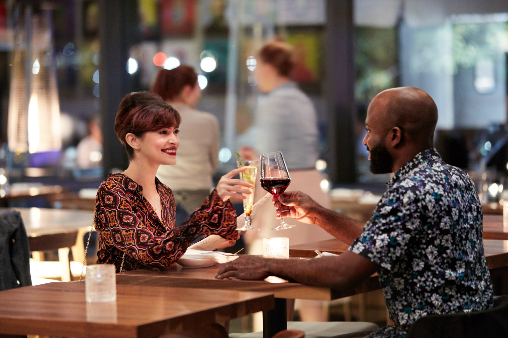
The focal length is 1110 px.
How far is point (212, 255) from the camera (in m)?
3.836
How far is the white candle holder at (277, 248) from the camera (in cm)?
375.8
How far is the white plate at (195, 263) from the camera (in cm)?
373.0
